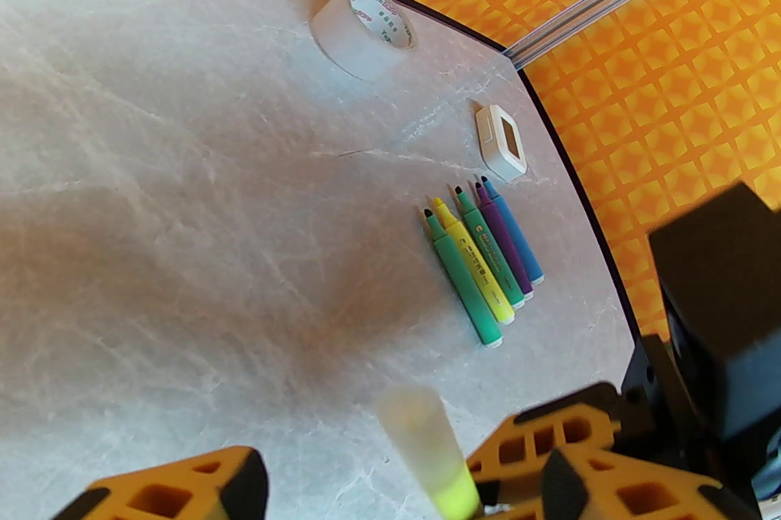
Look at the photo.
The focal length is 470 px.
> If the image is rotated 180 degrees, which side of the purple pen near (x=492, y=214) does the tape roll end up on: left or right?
Right
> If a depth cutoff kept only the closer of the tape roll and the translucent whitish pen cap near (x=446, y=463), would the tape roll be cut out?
Yes
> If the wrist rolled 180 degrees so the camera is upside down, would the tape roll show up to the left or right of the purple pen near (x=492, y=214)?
Right
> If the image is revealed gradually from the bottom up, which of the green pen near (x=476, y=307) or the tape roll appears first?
The green pen
